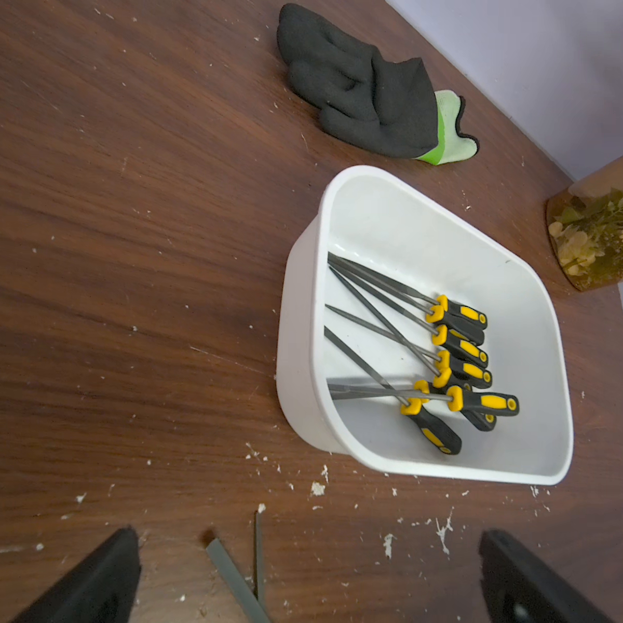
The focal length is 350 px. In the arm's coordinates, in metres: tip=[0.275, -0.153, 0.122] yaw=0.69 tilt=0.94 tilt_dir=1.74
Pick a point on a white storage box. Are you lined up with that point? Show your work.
White storage box: at (382, 226)
Where the gripper would land, going straight down: (191, 500)
Gap right in the picture ≈ 0.105 m
Gap up in the picture ≈ 0.163 m
Picture right, in the arm's axes = (cos(yaw), sin(yaw)) = (cos(0.69), sin(0.69)) = (0.771, 0.637)
Picture up, in the arm's axes = (-sin(yaw), cos(yaw)) = (-0.637, 0.771)
Move = gap right × picture right + gap up × picture up = 0.105 × (0.771, 0.637) + 0.163 × (-0.637, 0.771) = (-0.023, 0.193) m
New position = tip + move = (0.275, -0.153) + (-0.023, 0.193) = (0.252, 0.040) m
Length of the move = √((-0.023)² + 0.193²) = 0.194 m
Lined up (within 0.02 m)? 0.194 ≥ 0.02, so no
